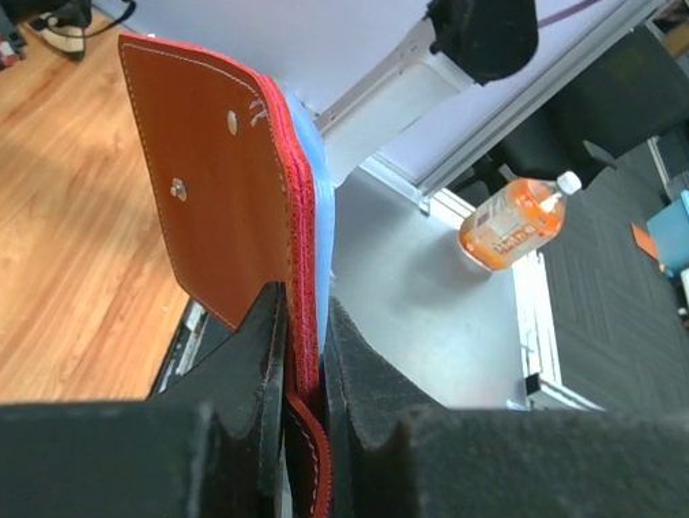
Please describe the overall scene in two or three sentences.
A dark gripper holds a flat, stitched item in the foreground, with a wood-patterned surface to the left. Beyond it, a drink bottle stands on a grey surface with a metal frame. A dark chair and a carpeted floor are visible in the background on the right.
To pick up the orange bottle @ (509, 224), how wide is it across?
10.6 cm
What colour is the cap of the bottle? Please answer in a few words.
The cap is white.
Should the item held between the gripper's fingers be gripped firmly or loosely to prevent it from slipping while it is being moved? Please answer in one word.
Firmly
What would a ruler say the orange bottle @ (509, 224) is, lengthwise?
20.7 cm
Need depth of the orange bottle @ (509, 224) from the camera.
90.0 cm
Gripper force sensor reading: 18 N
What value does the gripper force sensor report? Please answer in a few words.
18 N
